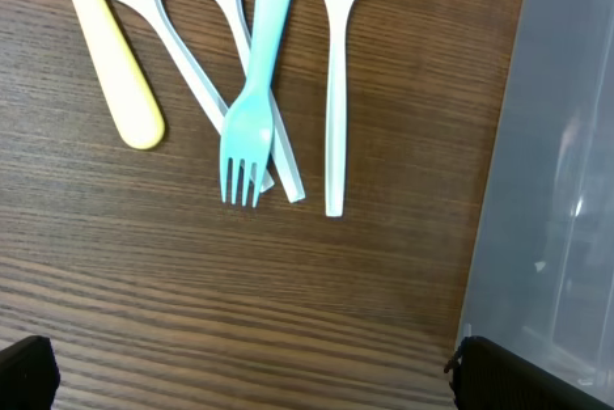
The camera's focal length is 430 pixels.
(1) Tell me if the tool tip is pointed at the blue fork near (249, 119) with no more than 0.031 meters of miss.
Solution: yes
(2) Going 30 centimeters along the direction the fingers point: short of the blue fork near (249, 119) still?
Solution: no
